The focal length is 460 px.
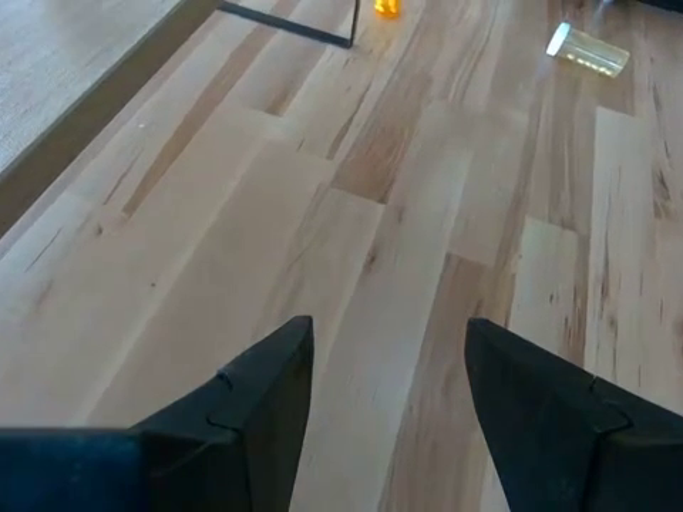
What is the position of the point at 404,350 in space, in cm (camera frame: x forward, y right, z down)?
(24.1, 3.3, 5.0)

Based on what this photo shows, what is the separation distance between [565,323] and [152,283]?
0.229m

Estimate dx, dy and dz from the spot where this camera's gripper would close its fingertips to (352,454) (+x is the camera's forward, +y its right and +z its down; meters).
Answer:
(0.102, -0.009, 0.072)

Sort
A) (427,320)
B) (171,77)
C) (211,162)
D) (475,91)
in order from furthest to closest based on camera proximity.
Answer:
1. (475,91)
2. (171,77)
3. (211,162)
4. (427,320)

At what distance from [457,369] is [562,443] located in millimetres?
176

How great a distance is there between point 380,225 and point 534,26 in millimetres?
287

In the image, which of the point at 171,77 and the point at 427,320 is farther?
the point at 171,77

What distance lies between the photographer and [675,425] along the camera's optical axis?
0.194ft

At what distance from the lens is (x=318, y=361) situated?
0.233 meters

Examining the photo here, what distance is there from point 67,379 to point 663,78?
1.650ft

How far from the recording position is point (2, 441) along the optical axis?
0.035 meters

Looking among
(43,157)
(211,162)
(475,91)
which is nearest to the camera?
(43,157)

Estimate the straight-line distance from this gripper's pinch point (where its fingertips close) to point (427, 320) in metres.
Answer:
0.147

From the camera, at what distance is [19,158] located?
0.101 meters

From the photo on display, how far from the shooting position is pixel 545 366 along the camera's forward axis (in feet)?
0.257

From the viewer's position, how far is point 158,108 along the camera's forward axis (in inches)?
12.36

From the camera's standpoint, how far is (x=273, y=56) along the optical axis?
0.358m

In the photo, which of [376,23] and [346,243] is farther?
[376,23]

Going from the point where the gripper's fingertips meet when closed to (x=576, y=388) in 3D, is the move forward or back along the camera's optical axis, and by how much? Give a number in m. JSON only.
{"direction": "back", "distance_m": 0.039}

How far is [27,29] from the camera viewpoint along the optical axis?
0.123 m

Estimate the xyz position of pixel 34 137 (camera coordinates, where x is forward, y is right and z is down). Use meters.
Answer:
(0.104, -0.068, -0.027)

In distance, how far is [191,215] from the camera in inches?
10.68

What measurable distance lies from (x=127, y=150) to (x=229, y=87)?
0.286 feet

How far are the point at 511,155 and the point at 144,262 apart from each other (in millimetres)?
252

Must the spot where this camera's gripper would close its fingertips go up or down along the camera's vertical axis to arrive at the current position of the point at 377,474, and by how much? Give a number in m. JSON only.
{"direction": "down", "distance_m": 0.080}

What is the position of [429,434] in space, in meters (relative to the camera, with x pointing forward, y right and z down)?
(0.220, 0.042, 0.086)

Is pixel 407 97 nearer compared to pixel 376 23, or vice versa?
pixel 407 97
